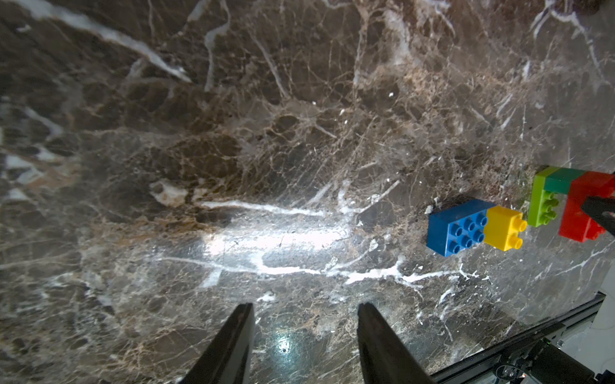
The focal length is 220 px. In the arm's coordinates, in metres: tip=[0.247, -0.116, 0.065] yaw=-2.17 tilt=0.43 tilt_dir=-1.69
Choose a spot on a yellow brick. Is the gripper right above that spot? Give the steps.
Yellow brick: at (502, 232)
Spot straight below the gripper: (273, 249)
Gap right in the image: about 0.195 m
Gap up in the image: about -0.009 m (measured parallel to the ground, though from here the point appears above the landing spot)
Image right, in the arm's axes = (cos(yaw), sin(yaw)) = (cos(-2.17), sin(-2.17)) = (-0.564, -0.826)
Image up, in the arm's axes = (-sin(yaw), cos(yaw)) = (0.826, -0.564)
Move = gap right * image right + gap up * image up = 0.195 * (-0.564, -0.826) + (-0.009) * (0.826, -0.564) = (-0.117, -0.156) m
Goal = tip + move = (0.247, -0.116) + (-0.117, -0.156) = (0.130, -0.272) m
Length of the move = sqrt((-0.117)^2 + (-0.156)^2) = 0.195 m
Lined up (within 0.02 m)? 0.195 >= 0.02, so no
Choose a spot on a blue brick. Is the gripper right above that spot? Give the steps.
Blue brick: at (456, 229)
Spot straight below the gripper: (273, 249)
Gap right in the image: about 0.150 m
Gap up in the image: about -0.003 m
Image right, in the arm's axes = (cos(yaw), sin(yaw)) = (cos(-2.17), sin(-2.17)) = (-0.564, -0.826)
Image up, in the arm's axes = (-sin(yaw), cos(yaw)) = (0.826, -0.564)
Move = gap right * image right + gap up * image up = 0.150 * (-0.564, -0.826) + (-0.003) * (0.826, -0.564) = (-0.087, -0.122) m
Goal = tip + move = (0.247, -0.116) + (-0.087, -0.122) = (0.160, -0.238) m
Length of the move = sqrt((-0.087)^2 + (-0.122)^2) = 0.150 m
Lined up (within 0.02 m)? 0.150 >= 0.02, so no
